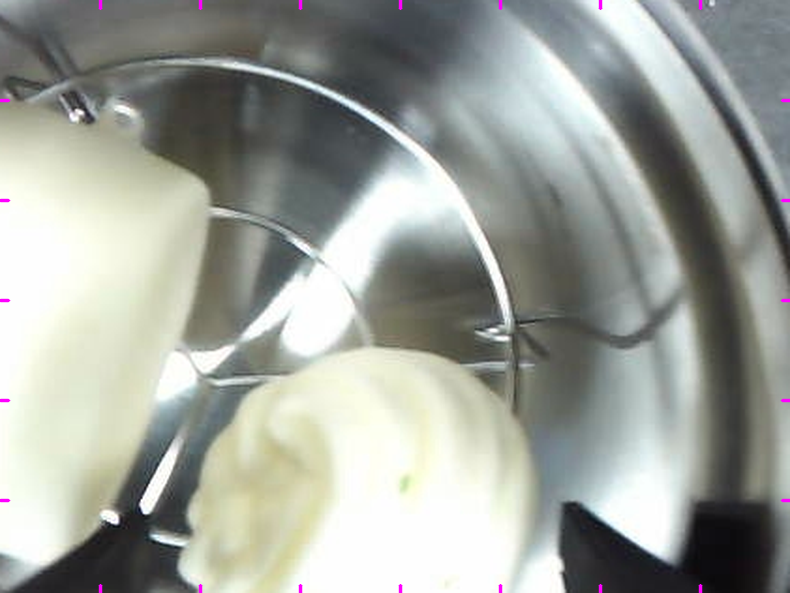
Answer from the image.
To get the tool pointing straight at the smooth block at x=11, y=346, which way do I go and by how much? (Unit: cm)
4.2 centimetres left, 3.4 centimetres up.
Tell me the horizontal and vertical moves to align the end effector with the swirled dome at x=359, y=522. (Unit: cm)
0.0 centimetres left, 0.6 centimetres up.
